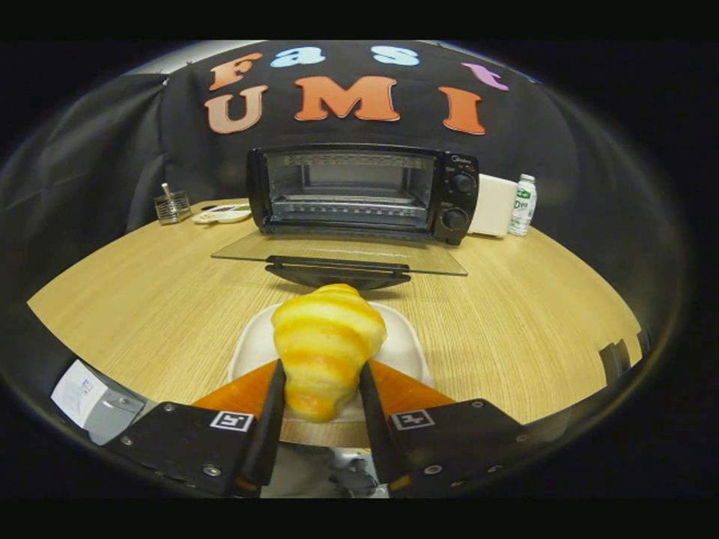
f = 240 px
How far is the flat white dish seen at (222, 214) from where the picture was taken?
The depth is 53.8 cm.

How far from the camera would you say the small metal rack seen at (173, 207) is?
The depth is 50.7 cm.

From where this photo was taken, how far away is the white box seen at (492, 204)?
42.8 cm or so.

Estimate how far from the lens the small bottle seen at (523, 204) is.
The camera is 46.9 cm from the small bottle seen at (523, 204).

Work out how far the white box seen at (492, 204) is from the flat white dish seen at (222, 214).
roughly 64.2 cm

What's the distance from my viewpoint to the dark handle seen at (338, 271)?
About 24.7 cm from the camera.

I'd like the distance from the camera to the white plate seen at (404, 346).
The depth is 19.1 cm.

